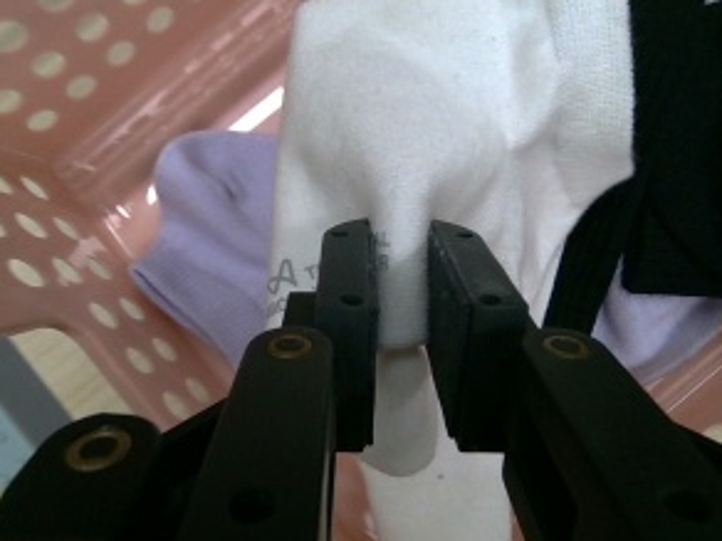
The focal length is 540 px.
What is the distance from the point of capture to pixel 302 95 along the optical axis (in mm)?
127

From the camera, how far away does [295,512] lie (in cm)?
4.9

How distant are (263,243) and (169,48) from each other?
0.067m

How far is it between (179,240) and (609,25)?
0.437 ft

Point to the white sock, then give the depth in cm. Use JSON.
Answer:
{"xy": [431, 129], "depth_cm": 11.4}

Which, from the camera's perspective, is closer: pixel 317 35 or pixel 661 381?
pixel 317 35

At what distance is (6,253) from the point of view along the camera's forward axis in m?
0.123

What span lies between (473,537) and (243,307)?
0.093 metres

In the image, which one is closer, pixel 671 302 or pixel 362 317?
pixel 362 317

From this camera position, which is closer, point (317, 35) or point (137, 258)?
point (317, 35)

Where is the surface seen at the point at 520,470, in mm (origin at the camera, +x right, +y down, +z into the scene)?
(23, 29, 77)

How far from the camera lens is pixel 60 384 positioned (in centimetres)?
17.9

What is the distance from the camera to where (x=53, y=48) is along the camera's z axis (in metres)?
0.136

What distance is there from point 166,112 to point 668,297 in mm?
166

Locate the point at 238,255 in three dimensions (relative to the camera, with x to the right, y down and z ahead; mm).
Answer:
(-38, -5, 169)

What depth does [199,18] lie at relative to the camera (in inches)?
6.40

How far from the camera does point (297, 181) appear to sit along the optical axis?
0.433 ft

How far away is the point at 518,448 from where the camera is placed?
0.256 feet
